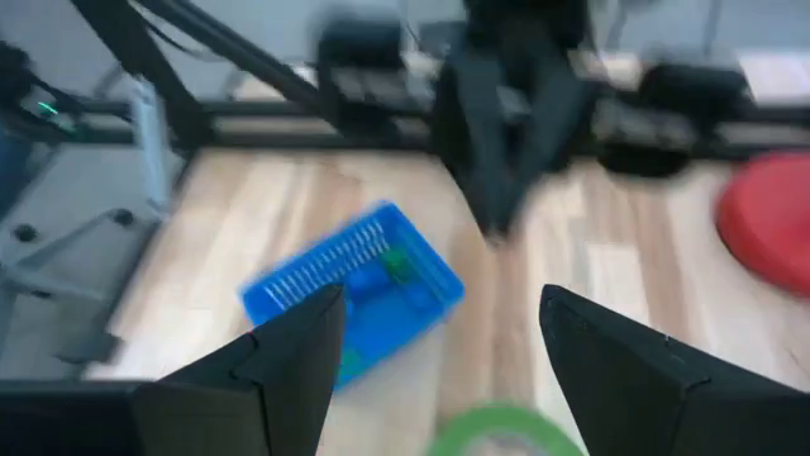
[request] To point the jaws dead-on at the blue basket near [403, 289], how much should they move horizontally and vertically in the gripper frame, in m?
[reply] Left 0.016 m and down 0.131 m.
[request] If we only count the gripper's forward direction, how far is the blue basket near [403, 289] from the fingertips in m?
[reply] 0.246 m.
